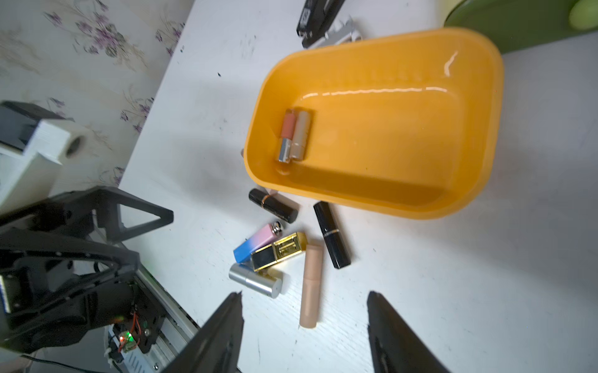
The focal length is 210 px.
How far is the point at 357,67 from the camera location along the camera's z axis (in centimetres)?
24.9

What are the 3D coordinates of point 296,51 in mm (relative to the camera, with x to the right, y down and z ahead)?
(-7, -210, 353)

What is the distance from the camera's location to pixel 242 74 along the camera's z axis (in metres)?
0.40

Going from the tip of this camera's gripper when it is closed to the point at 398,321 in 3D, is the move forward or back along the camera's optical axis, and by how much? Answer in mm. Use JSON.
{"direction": "back", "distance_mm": 19}

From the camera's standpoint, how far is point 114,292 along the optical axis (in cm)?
36.2

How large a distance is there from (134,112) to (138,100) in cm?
3.1

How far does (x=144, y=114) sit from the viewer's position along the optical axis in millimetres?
600

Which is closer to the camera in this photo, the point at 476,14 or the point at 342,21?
the point at 476,14

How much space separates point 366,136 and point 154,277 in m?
0.43

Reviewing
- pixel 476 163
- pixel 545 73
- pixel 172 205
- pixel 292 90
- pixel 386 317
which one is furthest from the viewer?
pixel 172 205

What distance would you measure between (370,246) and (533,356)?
0.14m

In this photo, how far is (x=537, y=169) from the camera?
18.7 centimetres

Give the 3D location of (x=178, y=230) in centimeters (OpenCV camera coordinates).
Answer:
(-22.5, 7.9, 38.6)

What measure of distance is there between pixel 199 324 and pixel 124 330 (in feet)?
0.63

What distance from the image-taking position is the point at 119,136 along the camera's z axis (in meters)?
0.56

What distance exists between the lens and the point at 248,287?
27.5cm

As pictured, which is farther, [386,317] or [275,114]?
[275,114]

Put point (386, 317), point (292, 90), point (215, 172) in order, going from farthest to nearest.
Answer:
point (215, 172)
point (292, 90)
point (386, 317)

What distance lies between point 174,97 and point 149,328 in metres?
0.45

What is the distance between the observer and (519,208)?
0.19 m

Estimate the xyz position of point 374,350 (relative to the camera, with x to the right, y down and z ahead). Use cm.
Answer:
(3.2, 6.8, 9.2)

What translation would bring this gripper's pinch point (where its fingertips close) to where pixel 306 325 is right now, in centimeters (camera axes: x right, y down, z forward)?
(0.6, 9.6, 13.9)

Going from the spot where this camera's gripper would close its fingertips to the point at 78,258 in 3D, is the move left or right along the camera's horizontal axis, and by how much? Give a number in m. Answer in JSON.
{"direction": "left", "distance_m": 0.169}

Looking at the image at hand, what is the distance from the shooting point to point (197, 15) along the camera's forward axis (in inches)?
21.20

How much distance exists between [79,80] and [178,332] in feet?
1.85

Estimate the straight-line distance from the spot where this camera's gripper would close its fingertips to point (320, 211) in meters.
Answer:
0.16

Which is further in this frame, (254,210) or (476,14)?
(254,210)
